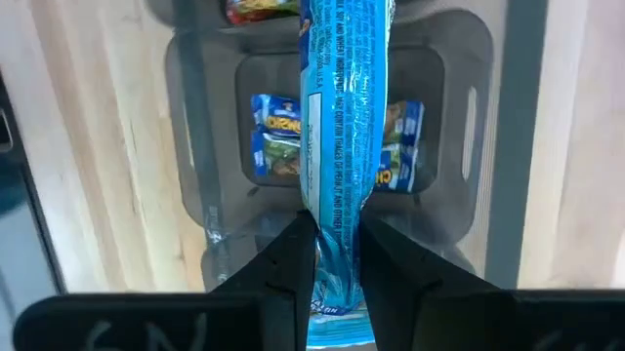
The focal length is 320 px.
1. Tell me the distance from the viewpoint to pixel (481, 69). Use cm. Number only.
23.8
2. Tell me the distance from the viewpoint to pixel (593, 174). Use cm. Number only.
23.8
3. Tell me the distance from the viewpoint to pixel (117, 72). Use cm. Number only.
31.0
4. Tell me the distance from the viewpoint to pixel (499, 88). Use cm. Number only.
23.8
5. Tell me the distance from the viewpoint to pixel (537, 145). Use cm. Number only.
24.2
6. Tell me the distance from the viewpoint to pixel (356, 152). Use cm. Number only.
9.4
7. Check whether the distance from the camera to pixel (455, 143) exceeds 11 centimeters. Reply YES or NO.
YES
